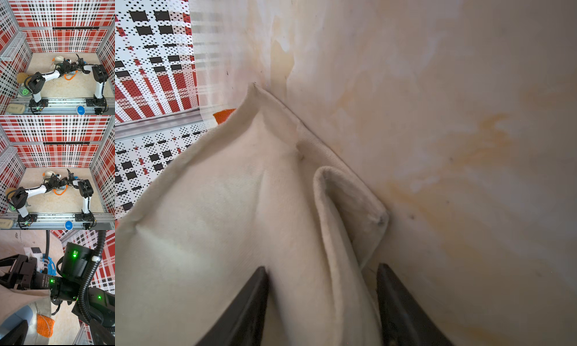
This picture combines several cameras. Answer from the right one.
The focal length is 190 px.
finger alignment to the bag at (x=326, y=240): Right 0.1 inches, up 1.0 inches.
